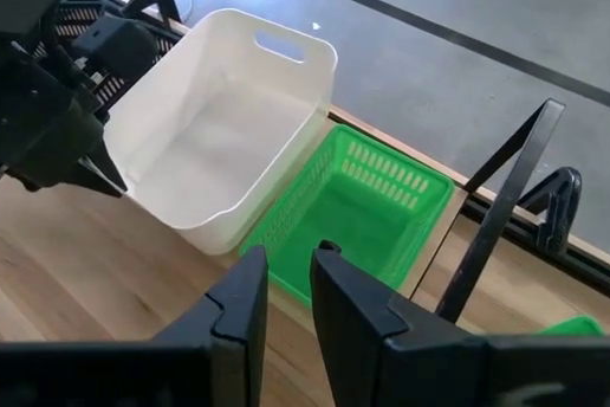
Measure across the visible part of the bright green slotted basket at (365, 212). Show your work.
True size ≈ 12.7 cm
Edge pixels: (294, 179), (410, 268)
Size in the image = √((410 − 294)² + (268 − 179)²) = 146 px
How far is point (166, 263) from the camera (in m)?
0.407
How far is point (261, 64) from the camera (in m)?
0.452
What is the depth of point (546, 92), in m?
1.517
